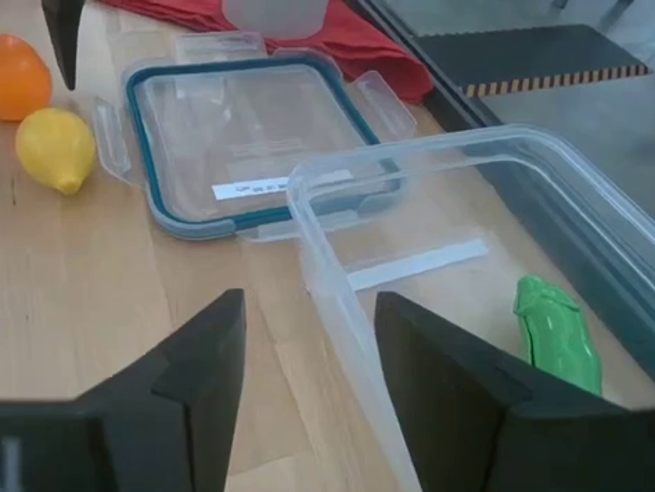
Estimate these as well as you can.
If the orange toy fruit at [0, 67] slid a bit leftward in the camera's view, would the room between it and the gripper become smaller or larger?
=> larger
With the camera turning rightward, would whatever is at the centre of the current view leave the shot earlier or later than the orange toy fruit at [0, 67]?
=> later
